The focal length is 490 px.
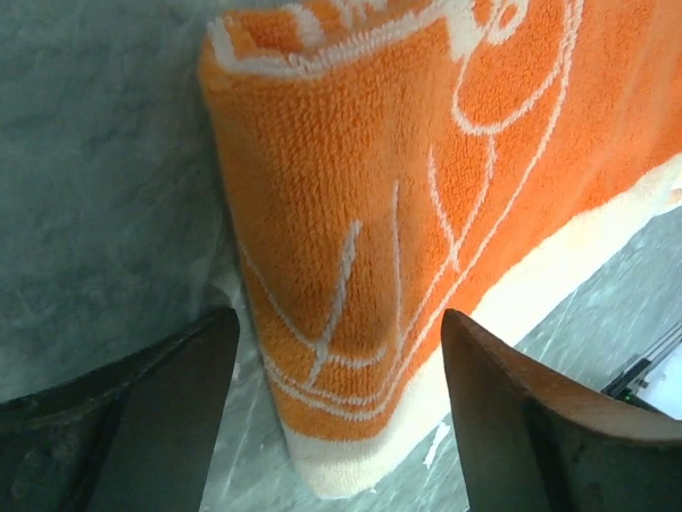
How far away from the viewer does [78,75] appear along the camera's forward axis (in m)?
0.101

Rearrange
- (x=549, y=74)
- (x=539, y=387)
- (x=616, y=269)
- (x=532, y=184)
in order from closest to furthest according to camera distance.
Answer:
(x=539, y=387), (x=549, y=74), (x=532, y=184), (x=616, y=269)

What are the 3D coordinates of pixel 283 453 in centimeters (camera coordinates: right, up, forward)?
(-2.4, -8.2, 20.3)

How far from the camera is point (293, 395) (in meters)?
0.155

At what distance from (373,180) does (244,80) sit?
1.45 inches

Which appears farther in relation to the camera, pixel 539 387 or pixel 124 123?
pixel 124 123

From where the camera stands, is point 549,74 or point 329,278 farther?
point 549,74

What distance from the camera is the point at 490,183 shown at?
16.6 centimetres

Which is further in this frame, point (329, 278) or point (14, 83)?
point (329, 278)

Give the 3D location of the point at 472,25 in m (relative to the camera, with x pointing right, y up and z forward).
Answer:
(0.035, 0.060, 0.128)

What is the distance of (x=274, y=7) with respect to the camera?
120 millimetres

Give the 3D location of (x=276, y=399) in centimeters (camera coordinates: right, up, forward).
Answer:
(-2.2, -4.9, 16.6)

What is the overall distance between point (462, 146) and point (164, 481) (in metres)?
0.117

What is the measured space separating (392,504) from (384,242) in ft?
0.768

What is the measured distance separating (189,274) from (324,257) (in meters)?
0.042

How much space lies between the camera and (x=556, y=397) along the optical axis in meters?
0.080

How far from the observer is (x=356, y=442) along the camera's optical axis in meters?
0.167

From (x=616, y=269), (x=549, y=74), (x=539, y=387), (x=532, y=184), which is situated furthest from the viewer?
(x=616, y=269)

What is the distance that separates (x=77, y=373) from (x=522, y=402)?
11.0 cm

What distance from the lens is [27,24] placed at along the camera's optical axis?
92 mm

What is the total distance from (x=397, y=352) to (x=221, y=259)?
6.2 cm

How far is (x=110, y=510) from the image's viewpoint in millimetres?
76

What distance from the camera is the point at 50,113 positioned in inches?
3.95
